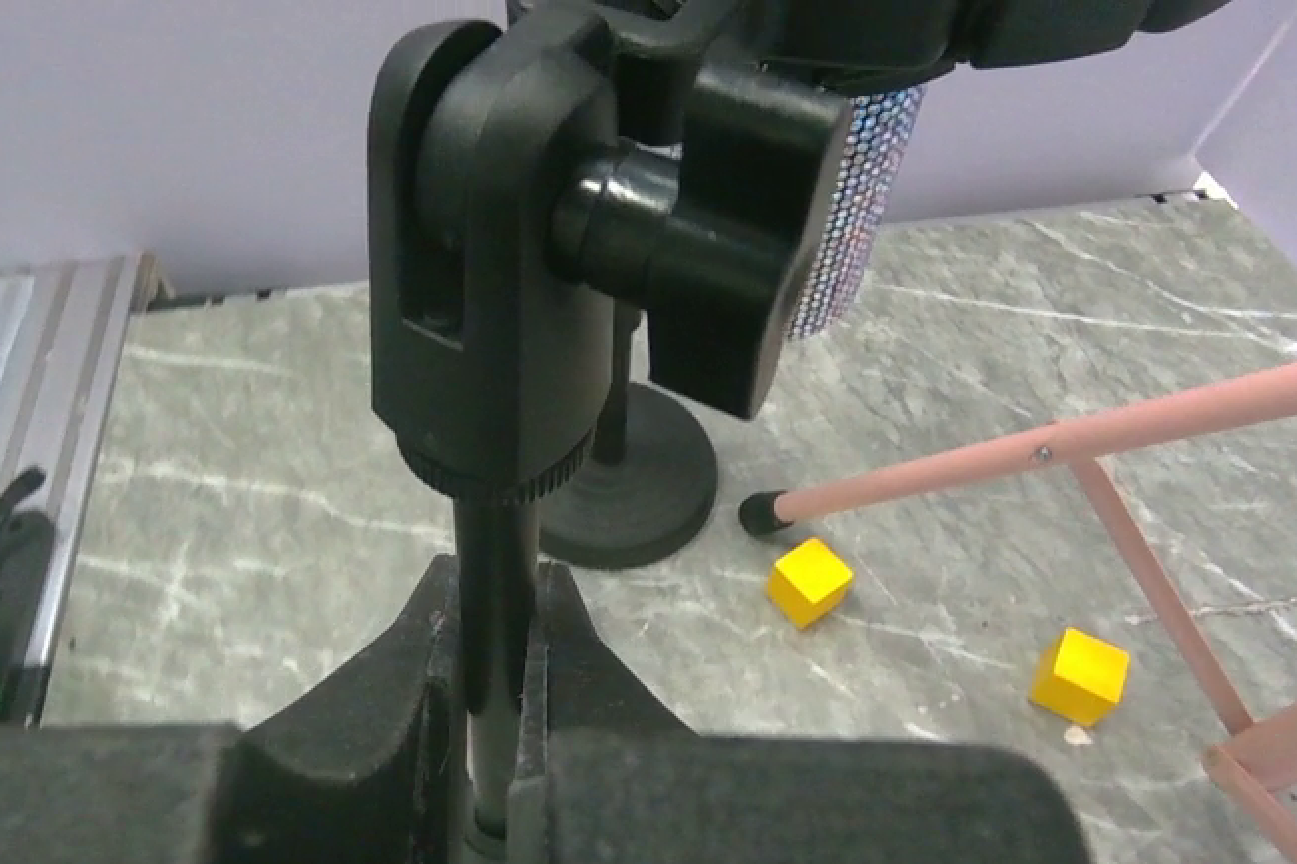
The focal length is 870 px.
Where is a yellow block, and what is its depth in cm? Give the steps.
Position in the image: (1074, 689)
Endpoints: (1062, 717), (1101, 638)
Span in the image = sqrt((1101 - 1062)^2 + (717 - 638)^2) = 88 px
Real span: about 3.6 cm
Distance from the camera = focal length * real span / span in the image = 870 * 3.6 / 88 = 35.6 cm
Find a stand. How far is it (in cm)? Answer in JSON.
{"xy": [627, 513], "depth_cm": 40.8}
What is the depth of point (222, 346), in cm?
50.5
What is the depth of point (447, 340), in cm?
8.7
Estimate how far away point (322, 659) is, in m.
0.384
